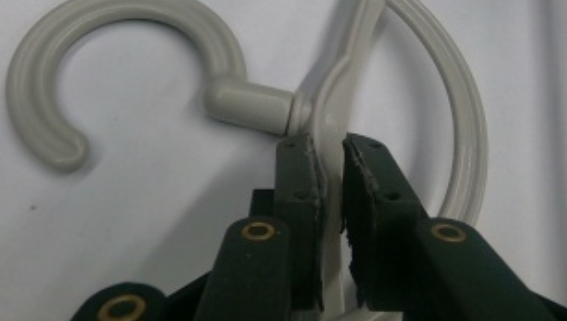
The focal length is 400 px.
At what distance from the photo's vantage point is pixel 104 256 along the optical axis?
0.11 m

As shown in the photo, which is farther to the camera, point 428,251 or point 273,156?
point 273,156

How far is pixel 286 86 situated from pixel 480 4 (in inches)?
3.76

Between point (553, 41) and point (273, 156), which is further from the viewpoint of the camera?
point (553, 41)

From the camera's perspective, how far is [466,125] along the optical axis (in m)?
0.12

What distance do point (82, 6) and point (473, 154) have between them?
0.13 m

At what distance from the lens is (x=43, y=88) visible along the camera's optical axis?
0.12 metres

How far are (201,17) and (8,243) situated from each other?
0.08 metres

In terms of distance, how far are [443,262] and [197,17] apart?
0.10 m

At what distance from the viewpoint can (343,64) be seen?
12.6cm

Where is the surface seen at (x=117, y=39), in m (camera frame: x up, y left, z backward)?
(0.040, 0.054, -0.131)

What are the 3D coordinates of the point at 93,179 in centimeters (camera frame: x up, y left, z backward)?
(-0.5, 5.4, -11.6)

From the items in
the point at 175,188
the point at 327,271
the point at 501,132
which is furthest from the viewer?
the point at 501,132

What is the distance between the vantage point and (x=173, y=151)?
0.12 meters

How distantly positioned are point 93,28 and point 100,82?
1.9 cm

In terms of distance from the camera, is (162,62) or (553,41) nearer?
(162,62)

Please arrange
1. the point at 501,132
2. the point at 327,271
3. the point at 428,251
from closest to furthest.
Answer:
the point at 428,251
the point at 327,271
the point at 501,132

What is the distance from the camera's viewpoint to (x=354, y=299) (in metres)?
0.10

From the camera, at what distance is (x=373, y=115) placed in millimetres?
124

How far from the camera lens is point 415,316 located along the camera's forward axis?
0.230 feet

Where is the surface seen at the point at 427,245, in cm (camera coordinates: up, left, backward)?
(-1.4, -2.4, -6.6)

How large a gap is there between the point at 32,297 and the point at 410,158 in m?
0.11

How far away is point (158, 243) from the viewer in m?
0.11
